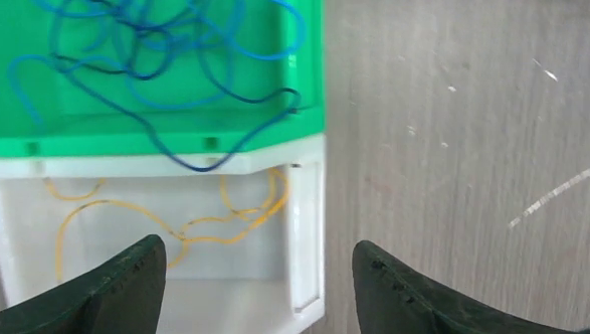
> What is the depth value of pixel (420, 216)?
11.7 in
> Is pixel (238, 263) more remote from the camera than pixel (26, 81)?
Yes
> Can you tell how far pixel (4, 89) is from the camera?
8.6 in
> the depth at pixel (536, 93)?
10.9 in
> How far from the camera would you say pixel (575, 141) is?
11.2 in
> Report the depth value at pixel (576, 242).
11.9 in
